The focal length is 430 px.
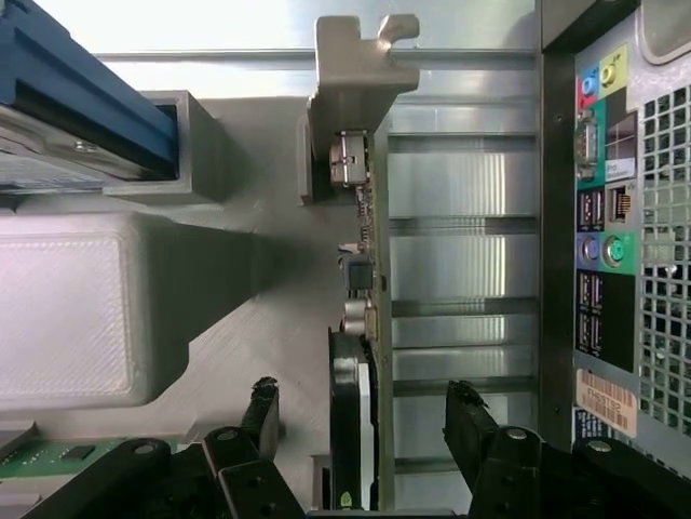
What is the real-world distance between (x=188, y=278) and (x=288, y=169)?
127 mm

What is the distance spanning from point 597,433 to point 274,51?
0.230 m

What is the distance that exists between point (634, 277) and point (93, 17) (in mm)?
257

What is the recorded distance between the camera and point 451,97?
0.204 metres

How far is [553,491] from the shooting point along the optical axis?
88mm

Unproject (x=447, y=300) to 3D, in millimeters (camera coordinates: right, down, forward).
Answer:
(51, 17, 209)

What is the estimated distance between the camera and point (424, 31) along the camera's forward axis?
20.1 centimetres

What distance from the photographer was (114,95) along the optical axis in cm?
11.6

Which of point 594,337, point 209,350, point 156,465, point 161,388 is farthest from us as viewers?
point 209,350

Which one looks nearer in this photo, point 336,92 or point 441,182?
point 336,92

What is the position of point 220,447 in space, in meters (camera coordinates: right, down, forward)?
(-0.028, 0.041, 0.095)

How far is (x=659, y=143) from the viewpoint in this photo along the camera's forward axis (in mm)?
141

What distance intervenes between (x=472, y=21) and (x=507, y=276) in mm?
124

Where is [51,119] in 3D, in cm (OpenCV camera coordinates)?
(-6.4, -3.2, 9.2)

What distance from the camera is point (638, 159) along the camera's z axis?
15.1 cm

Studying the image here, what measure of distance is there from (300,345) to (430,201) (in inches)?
3.66

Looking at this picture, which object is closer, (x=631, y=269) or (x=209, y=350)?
(x=631, y=269)

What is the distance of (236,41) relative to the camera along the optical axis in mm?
198

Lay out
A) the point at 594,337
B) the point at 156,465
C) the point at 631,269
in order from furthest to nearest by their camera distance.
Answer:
the point at 594,337 > the point at 631,269 > the point at 156,465

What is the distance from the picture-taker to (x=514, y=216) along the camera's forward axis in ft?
0.678

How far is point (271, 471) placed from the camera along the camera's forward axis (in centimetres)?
8.4

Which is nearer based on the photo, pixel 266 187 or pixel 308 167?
pixel 308 167

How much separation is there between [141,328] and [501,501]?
6.8 cm
